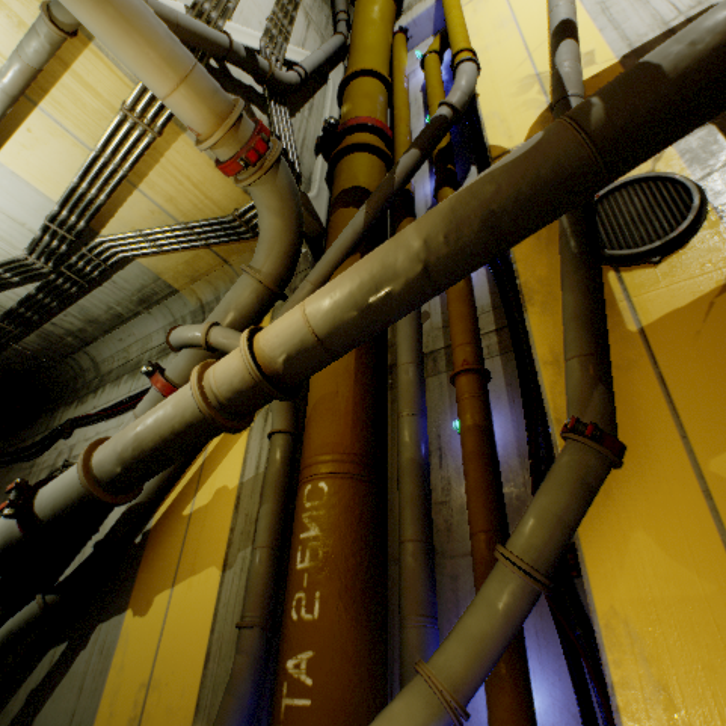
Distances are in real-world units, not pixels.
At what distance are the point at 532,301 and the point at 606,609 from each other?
6.95 ft

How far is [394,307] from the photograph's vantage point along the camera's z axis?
321 cm

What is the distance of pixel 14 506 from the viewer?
426 cm

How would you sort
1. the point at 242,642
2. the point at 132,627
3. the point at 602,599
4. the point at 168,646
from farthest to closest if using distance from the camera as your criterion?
the point at 132,627 → the point at 168,646 → the point at 242,642 → the point at 602,599

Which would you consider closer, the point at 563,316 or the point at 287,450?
the point at 563,316

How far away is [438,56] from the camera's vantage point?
7.18 meters

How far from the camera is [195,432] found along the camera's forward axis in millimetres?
3769

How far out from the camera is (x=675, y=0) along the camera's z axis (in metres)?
4.56

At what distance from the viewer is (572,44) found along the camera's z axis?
4.36 m

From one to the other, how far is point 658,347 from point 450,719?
93.9 inches

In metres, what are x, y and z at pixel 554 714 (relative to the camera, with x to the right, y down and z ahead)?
(1.07, 1.98, 2.92)

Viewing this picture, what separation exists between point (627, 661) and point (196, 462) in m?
4.25

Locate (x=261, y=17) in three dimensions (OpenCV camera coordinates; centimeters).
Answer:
(-152, -515, 684)

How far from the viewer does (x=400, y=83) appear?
23.8ft

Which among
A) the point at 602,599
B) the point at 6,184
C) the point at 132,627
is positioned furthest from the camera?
the point at 6,184

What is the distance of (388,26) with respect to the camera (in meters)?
8.16

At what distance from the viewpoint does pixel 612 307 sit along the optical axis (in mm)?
3420

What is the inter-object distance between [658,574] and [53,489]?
464cm

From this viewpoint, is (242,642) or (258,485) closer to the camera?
(242,642)

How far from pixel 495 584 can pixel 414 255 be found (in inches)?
75.2

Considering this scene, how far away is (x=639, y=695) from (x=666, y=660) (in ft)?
0.67

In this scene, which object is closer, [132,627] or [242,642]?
[242,642]

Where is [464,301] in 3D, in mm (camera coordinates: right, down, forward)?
(880, -560, 4311)
